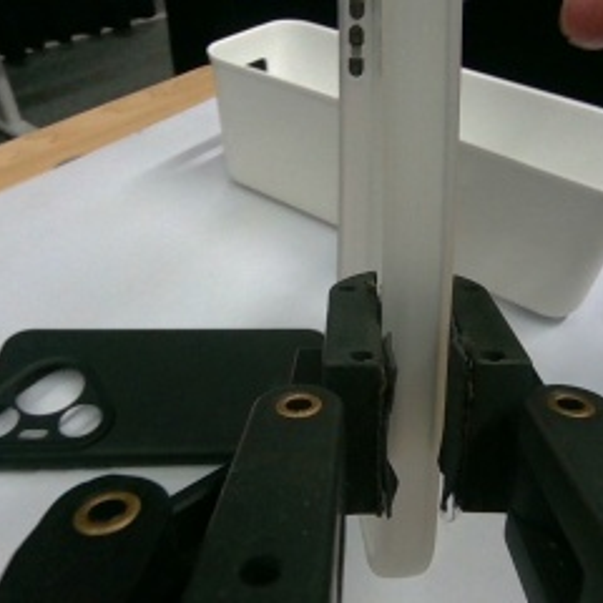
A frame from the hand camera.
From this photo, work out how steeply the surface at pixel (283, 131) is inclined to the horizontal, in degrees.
approx. 87°

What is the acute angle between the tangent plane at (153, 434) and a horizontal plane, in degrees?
approx. 2°

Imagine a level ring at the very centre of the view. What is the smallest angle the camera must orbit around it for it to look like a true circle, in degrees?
approx. 46°

